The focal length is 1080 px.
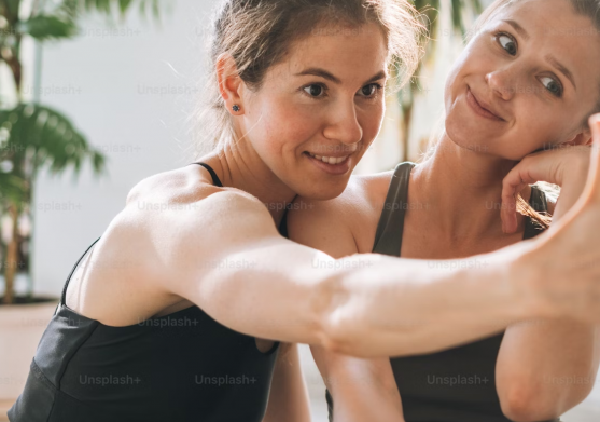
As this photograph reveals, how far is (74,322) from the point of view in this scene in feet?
4.21

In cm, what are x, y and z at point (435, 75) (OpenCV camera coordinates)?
(47, -47, 366)

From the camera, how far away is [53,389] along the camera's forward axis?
129 cm

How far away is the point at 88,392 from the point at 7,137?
1.98 metres

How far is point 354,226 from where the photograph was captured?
1.38 meters

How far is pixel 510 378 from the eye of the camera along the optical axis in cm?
124

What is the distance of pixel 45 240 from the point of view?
377 centimetres

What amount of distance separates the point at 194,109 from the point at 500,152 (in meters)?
0.44

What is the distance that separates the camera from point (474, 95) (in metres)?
1.37

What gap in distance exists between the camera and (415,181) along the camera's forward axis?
57.9 inches

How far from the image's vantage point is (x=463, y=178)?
1.45m

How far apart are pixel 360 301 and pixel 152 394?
45 cm

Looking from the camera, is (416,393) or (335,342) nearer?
(335,342)

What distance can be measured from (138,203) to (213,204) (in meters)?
0.16

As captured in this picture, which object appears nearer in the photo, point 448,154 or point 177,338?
point 177,338

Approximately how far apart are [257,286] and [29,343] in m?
2.44

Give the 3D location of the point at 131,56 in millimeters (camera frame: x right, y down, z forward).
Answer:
(-572, -526, 3698)

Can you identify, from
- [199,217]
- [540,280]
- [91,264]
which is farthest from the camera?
[91,264]

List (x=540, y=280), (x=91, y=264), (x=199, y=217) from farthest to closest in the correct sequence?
(x=91, y=264), (x=199, y=217), (x=540, y=280)

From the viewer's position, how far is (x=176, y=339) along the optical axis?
122 cm

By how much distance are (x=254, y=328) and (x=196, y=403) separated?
1.09 ft

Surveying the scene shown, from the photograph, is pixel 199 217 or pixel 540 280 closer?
pixel 540 280

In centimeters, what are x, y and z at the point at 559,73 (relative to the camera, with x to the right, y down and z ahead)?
(33, -17, 134)
